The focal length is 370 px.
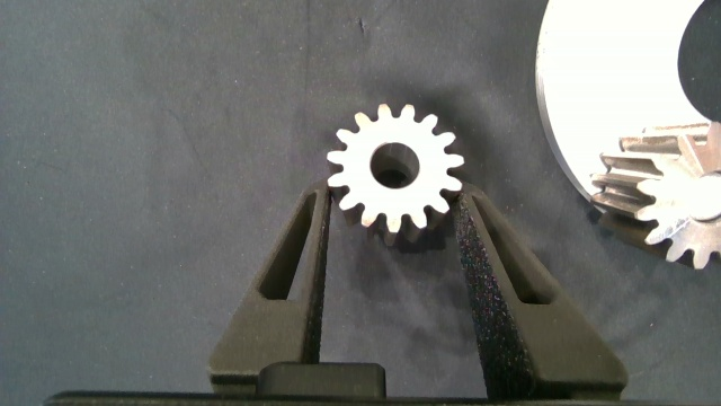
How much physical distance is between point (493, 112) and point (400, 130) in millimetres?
43

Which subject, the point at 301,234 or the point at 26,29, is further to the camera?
the point at 26,29

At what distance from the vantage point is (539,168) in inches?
5.45

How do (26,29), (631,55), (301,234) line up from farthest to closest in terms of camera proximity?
(26,29)
(631,55)
(301,234)

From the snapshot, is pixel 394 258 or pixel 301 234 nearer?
pixel 301 234

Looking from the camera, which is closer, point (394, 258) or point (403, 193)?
point (403, 193)

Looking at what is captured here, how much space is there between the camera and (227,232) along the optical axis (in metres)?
0.151

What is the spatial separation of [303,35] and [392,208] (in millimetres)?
75

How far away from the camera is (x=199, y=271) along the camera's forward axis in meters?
0.155

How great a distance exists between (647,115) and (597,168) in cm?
2.3

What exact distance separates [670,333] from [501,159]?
10.1 cm

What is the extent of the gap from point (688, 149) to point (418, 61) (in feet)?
0.285

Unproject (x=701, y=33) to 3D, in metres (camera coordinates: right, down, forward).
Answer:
(0.118, -0.059, 0.126)

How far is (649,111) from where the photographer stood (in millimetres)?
125

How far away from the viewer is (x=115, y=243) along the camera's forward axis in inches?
6.12

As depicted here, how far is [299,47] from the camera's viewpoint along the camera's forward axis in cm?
13.7

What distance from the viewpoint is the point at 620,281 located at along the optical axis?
14.5 centimetres

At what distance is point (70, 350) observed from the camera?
0.167m

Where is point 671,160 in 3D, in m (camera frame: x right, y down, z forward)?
(0.090, -0.012, 0.105)

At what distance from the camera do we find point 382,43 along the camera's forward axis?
0.440 feet

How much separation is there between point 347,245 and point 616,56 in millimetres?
117

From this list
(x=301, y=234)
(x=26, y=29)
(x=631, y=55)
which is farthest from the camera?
(x=26, y=29)

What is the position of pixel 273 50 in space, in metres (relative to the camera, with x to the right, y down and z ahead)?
(-0.033, -0.057, 0.137)
